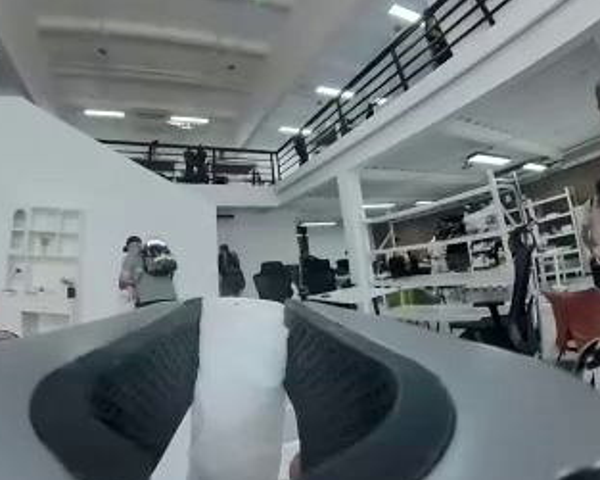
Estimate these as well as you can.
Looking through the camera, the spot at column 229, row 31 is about 5.0 m away.
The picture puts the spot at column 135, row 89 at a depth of 6.1 m.
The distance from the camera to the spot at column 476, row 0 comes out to 2.1 m.
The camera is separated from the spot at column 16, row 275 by 2.7 m.
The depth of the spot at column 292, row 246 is 7.1 m.
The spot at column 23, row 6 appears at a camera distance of 2.7 m.
